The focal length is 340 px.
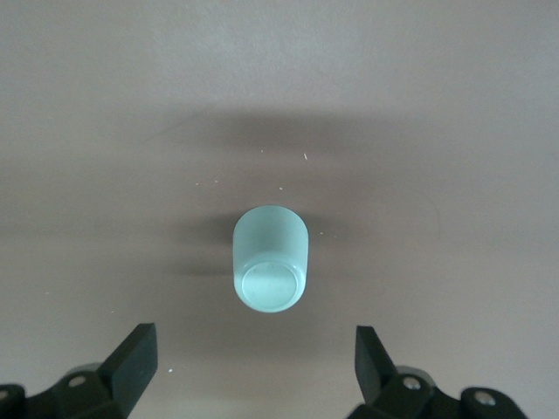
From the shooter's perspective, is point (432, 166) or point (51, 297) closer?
point (432, 166)

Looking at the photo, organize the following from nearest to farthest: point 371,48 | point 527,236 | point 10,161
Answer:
1. point 371,48
2. point 10,161
3. point 527,236

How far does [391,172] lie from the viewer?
0.317 meters

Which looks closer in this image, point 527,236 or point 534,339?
point 527,236

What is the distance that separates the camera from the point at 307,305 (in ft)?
1.210

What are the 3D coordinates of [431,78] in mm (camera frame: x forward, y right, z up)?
(288, 128, 113)

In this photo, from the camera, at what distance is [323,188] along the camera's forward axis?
32.2cm

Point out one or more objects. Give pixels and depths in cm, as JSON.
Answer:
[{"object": "mint cup", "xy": [270, 271], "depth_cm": 25.5}]

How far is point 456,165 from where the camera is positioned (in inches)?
12.44

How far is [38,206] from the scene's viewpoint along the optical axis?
1.057 ft

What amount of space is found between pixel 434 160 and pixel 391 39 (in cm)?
11.4

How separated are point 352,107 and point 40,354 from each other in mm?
436

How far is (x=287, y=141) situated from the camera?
30.5 centimetres

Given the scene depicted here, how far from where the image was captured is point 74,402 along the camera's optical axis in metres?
0.096

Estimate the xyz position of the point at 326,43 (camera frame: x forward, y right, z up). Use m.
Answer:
(0.277, 0.037, 0.138)

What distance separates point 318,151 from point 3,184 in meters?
0.296

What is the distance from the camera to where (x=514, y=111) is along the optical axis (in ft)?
0.982

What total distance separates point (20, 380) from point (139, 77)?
1.264 ft
